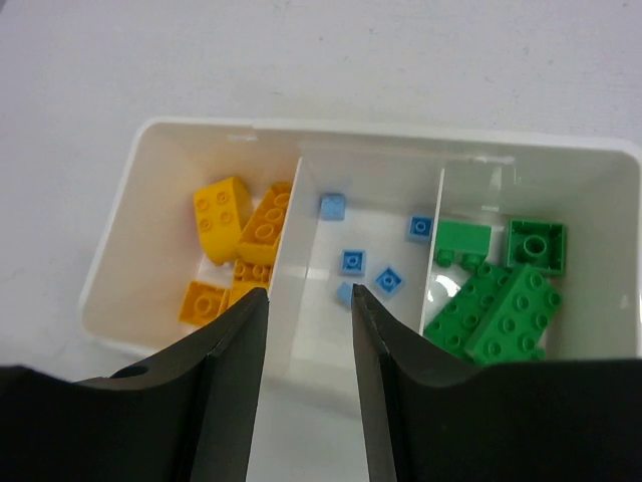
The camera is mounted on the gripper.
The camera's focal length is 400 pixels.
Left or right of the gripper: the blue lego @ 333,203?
Right.
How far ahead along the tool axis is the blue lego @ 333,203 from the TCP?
0.129 m.
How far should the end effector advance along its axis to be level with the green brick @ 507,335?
0.019 m.
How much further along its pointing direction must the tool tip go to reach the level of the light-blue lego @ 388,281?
0.073 m.
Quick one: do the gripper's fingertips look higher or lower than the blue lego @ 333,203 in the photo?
Lower.
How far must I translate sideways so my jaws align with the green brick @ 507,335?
Right 0.107 m.
